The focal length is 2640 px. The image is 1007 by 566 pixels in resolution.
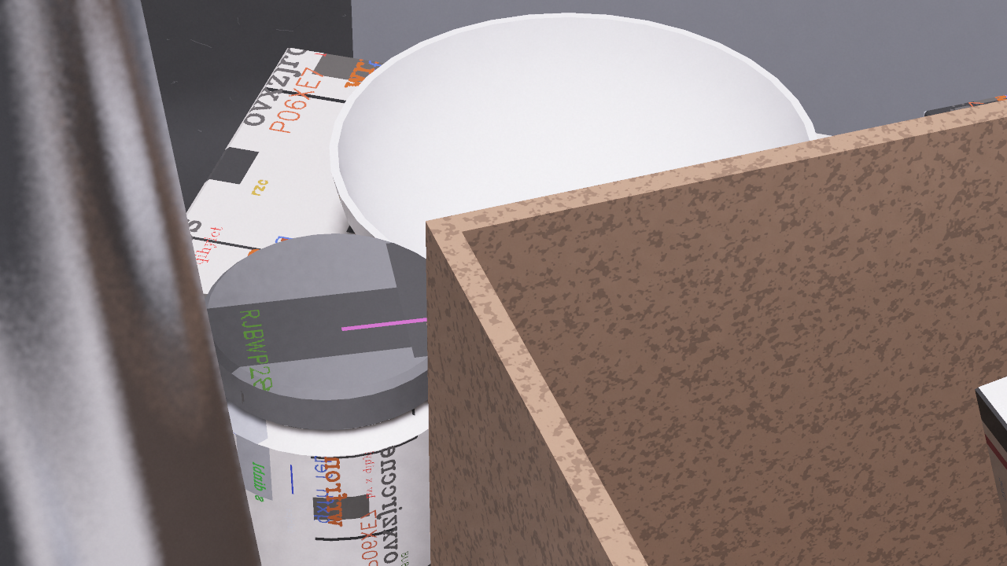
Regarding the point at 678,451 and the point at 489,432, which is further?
the point at 678,451

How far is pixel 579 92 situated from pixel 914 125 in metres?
0.353

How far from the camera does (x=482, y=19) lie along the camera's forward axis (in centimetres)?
119.4

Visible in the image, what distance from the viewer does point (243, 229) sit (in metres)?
0.993

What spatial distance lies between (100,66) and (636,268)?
232 mm

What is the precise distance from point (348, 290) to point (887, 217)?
0.166 metres

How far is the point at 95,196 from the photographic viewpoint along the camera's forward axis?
46.4 cm

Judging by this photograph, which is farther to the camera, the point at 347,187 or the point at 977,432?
the point at 347,187

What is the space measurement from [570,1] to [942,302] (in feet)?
1.626

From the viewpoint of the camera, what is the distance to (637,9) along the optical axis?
1.168 meters

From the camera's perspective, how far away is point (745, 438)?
71.1cm

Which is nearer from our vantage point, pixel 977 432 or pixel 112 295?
pixel 112 295

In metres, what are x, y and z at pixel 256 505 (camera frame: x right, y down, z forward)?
(-0.071, 0.064, 0.754)

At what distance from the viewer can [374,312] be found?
75.2cm

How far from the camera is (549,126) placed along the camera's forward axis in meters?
1.011

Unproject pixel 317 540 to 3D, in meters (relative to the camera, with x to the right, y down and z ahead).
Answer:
(-0.053, 0.074, 0.755)

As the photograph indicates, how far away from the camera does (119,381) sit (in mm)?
488

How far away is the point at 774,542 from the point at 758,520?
1.2 cm

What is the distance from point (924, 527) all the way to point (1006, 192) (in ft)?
0.388

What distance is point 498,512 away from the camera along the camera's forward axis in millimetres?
627

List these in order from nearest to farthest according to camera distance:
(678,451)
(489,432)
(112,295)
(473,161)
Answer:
(112,295), (489,432), (678,451), (473,161)

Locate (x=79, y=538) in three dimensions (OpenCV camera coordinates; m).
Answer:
(-0.081, 0.049, 0.507)

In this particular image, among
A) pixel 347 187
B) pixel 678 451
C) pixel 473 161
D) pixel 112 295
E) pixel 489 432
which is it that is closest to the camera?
pixel 112 295
